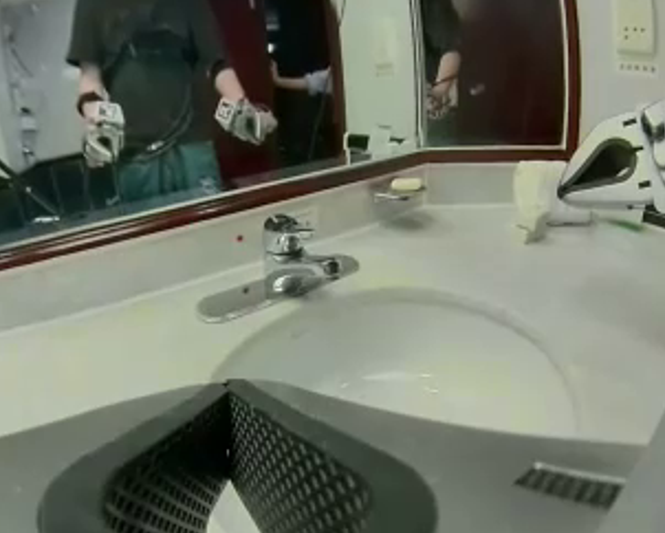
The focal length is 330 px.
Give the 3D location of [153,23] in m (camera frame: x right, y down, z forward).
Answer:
(-0.513, -0.759, 0.755)

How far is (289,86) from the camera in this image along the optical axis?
71.37 inches

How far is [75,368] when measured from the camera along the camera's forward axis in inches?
12.55

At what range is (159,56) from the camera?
81.1 cm

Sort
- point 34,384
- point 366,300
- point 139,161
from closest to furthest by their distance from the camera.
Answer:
point 34,384 < point 366,300 < point 139,161

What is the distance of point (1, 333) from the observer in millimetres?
334

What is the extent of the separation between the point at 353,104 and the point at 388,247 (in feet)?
2.85

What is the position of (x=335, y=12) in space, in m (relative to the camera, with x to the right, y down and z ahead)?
(0.074, -0.994, 1.123)

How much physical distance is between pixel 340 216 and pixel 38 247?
52.0 cm

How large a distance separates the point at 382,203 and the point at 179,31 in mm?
842

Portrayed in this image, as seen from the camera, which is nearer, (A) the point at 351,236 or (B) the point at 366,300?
(B) the point at 366,300

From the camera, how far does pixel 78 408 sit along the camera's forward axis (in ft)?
0.90

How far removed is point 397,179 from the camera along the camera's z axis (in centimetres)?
66.0

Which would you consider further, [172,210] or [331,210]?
[331,210]

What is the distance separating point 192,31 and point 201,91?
206 mm

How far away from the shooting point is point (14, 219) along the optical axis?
121.6 cm

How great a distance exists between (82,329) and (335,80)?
1.31m

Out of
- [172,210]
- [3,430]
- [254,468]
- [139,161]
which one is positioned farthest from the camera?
[139,161]

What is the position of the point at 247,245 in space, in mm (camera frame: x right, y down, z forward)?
(-139, -34, 543)

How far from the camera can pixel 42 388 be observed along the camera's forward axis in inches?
11.08

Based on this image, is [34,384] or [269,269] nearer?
[34,384]

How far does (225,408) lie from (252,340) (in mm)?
323

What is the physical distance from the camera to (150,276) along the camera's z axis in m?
0.46
